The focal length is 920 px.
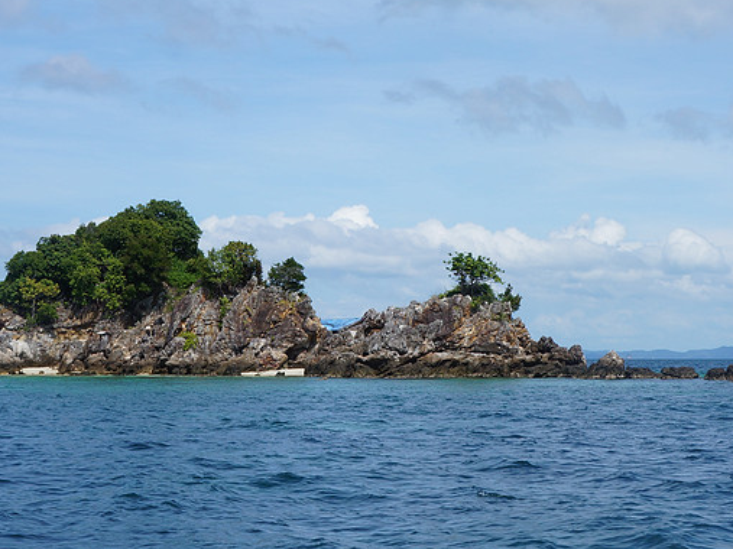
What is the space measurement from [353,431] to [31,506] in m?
24.3

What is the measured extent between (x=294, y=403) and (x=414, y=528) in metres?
46.7

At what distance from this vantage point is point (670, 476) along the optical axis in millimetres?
32475

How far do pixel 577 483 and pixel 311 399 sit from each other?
151 feet

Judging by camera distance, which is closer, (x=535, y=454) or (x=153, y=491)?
(x=153, y=491)

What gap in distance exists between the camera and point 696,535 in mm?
22491

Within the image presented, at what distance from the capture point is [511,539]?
22.3 m

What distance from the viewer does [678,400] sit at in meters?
77.7

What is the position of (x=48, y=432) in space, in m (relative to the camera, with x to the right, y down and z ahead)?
(-15.79, 7.84, 47.86)

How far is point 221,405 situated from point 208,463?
3218cm

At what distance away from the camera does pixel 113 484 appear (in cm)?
3042

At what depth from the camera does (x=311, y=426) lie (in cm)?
5133

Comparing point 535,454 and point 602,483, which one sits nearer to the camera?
point 602,483

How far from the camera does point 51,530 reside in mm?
23334

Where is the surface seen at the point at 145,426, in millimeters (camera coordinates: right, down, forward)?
(-11695, 8071, 50740)

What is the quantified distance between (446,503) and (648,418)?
3488 cm

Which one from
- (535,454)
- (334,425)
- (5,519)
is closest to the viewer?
(5,519)

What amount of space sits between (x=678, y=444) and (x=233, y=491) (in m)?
23.2

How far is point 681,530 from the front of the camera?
22928 mm

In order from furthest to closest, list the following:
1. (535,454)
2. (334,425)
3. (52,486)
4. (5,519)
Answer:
(334,425) → (535,454) → (52,486) → (5,519)

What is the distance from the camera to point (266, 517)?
25.1 m

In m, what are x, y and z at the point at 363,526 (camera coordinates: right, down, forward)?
(-0.03, 6.39, 24.03)
